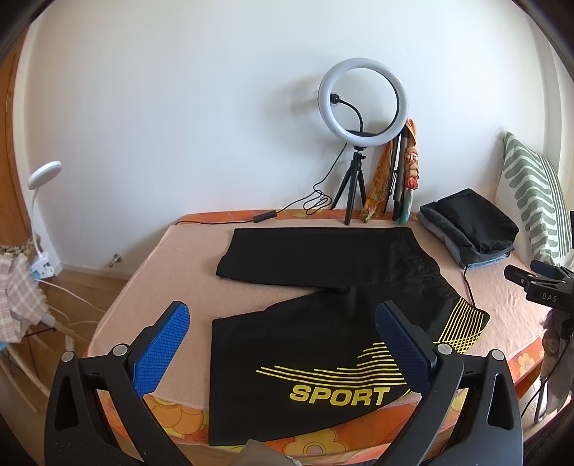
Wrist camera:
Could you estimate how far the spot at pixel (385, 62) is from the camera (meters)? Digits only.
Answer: 0.452
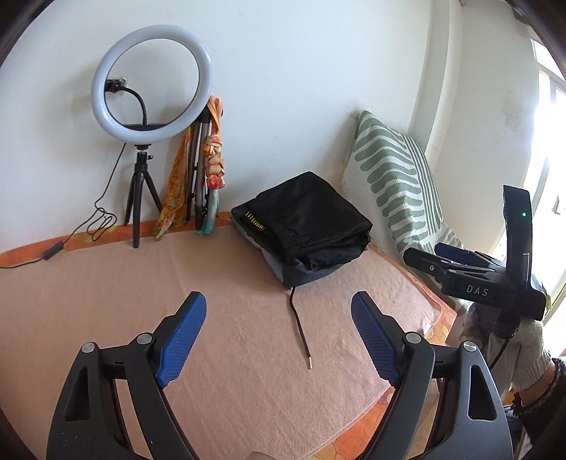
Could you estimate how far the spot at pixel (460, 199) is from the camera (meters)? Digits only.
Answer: 0.930
